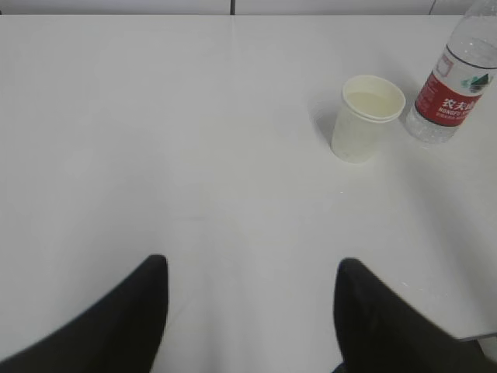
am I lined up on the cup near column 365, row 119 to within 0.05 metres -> no
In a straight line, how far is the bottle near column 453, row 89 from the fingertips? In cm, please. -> 40.4 centimetres
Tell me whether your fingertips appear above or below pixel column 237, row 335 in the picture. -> above
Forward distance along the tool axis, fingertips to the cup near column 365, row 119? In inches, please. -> 11.5 inches
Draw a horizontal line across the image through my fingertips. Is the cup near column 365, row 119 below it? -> no
